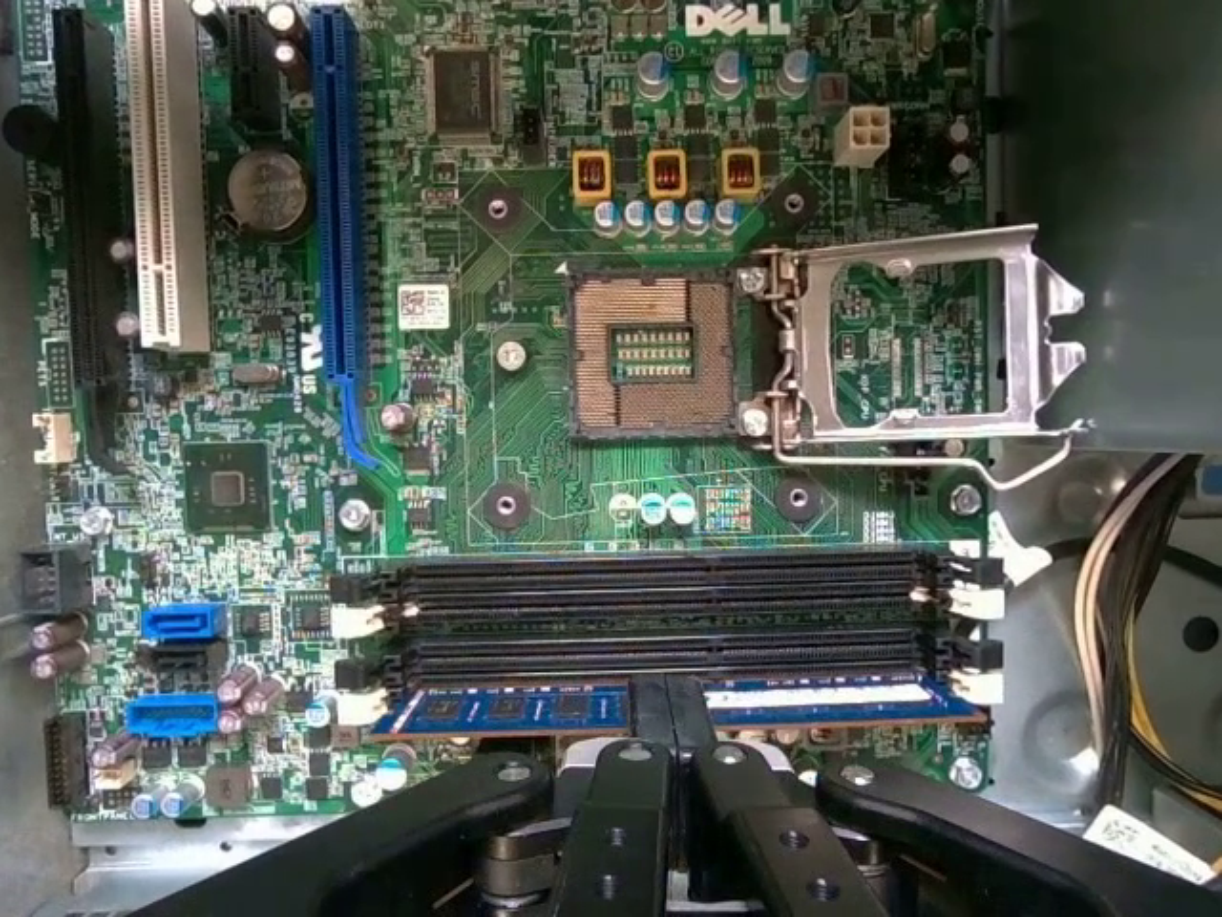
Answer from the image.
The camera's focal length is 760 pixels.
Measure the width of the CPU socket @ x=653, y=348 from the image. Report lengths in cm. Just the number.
4.0

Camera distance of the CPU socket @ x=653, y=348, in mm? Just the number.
192

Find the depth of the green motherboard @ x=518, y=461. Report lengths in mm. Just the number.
194

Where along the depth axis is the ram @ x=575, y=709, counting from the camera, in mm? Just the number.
177

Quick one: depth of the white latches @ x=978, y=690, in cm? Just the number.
18.0

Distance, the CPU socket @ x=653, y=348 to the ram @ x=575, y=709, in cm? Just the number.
9.0

